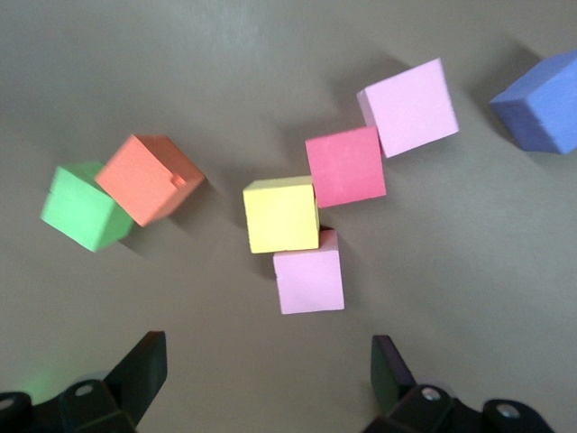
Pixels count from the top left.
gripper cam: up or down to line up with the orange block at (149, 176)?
Per the wrist feed, pointing the jaws at the orange block at (149, 176) needs a move up.
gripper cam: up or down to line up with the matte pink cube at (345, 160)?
Per the wrist feed, pointing the jaws at the matte pink cube at (345, 160) needs a move up.
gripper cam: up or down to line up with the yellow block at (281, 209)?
Per the wrist feed, pointing the jaws at the yellow block at (281, 209) needs a move up.
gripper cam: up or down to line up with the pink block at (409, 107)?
Per the wrist feed, pointing the jaws at the pink block at (409, 107) needs a move up.
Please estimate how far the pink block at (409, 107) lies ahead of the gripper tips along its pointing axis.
Along the gripper's pointing direction, the pink block at (409, 107) lies ahead of the fingertips by 129 mm.
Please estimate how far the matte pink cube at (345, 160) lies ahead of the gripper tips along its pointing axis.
The fingertips would draw even with the matte pink cube at (345, 160) after a forward move of 141 mm.
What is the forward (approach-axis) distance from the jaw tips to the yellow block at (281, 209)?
Projected onto the approach axis, the distance from the fingertips to the yellow block at (281, 209) comes to 152 mm.
